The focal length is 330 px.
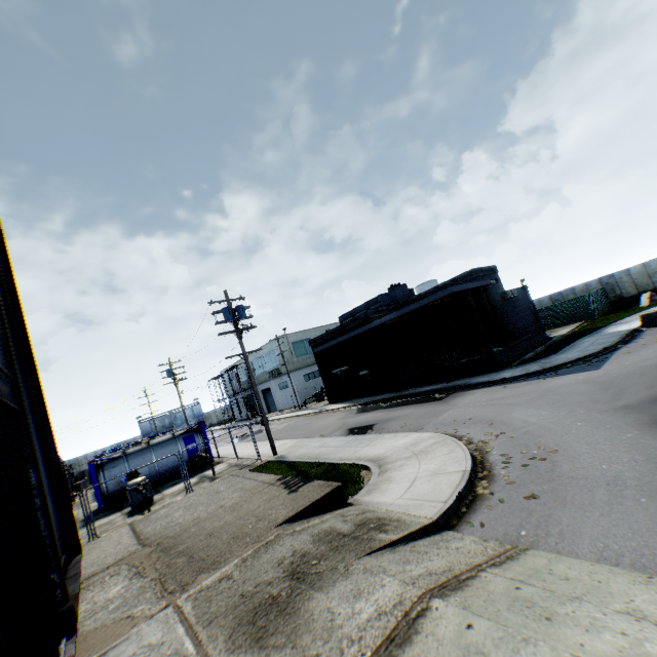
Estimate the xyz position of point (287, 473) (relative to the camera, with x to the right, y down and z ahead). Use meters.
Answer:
(-1.69, 6.07, 13.72)

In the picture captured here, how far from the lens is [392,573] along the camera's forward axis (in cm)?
480

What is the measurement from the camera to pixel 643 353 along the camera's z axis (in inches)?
557

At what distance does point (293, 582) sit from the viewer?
210 inches

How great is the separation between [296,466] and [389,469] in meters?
5.69

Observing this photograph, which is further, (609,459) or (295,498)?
(295,498)

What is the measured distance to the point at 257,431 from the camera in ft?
114

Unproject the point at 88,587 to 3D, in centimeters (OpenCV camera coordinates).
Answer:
(-578, 625, 792)

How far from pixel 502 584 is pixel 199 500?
37.0ft

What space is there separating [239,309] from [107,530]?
39.5 feet

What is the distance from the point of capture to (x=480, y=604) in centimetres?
381

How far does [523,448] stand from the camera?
29.6ft

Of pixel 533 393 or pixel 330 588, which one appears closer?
pixel 330 588

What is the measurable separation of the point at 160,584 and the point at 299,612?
4020 mm

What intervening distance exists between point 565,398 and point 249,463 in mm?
15492

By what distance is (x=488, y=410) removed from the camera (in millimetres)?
13734

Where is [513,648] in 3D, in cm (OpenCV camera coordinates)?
(177, 305, 313)

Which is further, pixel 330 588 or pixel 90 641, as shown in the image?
pixel 90 641

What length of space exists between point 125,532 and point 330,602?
10.5m

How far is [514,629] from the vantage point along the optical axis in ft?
10.8

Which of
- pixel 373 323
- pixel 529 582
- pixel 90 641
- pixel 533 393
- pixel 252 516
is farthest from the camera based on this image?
pixel 373 323

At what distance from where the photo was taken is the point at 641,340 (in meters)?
16.7

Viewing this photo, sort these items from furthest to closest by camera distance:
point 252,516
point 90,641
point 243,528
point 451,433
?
1. point 451,433
2. point 252,516
3. point 243,528
4. point 90,641
